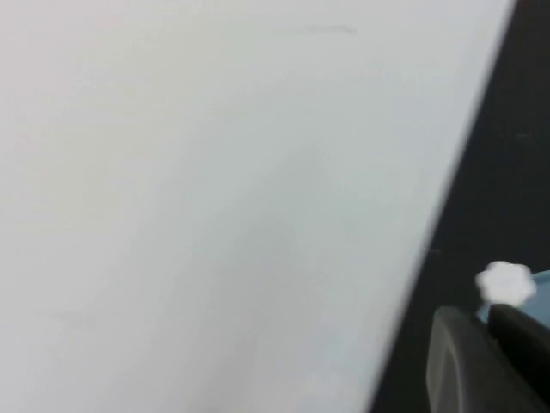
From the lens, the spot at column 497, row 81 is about 657 mm away.
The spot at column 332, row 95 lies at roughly 426 mm from the camera.
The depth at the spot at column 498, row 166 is 593 mm.
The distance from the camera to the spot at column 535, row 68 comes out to 638 mm.
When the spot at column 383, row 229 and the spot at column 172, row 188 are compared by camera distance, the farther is the spot at column 383, row 229.
